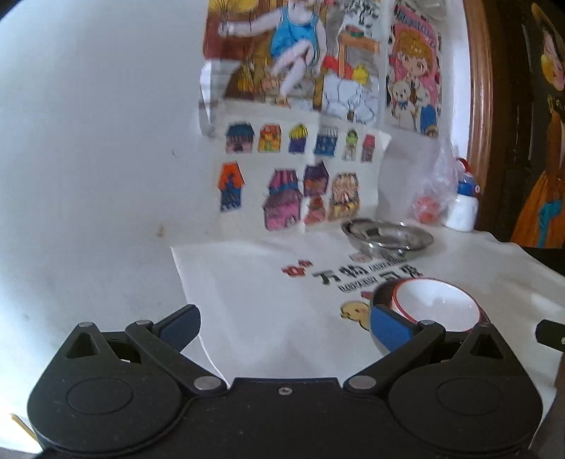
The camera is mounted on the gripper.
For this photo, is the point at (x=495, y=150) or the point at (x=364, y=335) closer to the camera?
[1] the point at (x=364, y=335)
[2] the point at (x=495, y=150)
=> [1]
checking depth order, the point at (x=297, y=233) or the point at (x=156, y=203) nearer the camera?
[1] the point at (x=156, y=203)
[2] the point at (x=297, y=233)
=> [1]
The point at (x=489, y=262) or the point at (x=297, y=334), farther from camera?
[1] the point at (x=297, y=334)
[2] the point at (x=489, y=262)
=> [2]
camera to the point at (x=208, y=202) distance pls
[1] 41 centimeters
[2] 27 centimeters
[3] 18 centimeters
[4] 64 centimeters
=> [1]
